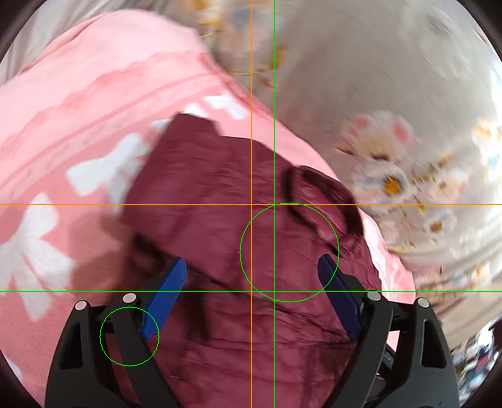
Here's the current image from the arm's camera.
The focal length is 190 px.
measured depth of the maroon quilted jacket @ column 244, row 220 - 25 cm
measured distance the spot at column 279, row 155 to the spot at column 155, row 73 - 28 cm
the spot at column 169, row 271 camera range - 9 cm
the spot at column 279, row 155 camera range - 36 cm
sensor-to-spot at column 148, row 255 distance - 15 cm
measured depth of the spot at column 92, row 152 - 16 cm
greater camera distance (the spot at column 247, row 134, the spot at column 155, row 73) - The spot at column 247, row 134
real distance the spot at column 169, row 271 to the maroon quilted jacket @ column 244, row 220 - 16 cm
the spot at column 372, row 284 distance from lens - 37 cm
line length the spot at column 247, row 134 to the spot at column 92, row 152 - 29 cm
